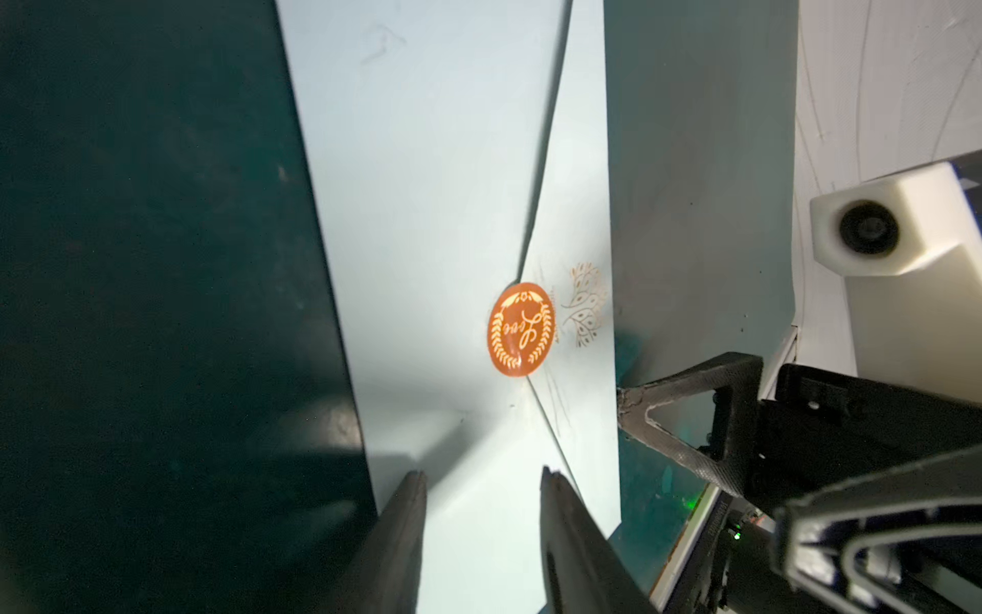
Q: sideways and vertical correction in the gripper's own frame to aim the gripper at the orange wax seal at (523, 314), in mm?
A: Shift 13 mm to the right and 31 mm up.
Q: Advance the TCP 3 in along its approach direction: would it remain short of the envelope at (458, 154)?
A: no
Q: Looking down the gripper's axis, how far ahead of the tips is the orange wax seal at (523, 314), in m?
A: Close to 0.038 m.
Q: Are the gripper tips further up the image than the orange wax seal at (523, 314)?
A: No.
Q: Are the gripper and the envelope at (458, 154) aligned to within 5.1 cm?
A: no
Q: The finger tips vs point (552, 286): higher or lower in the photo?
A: In the photo, the finger tips appear lower than point (552, 286).
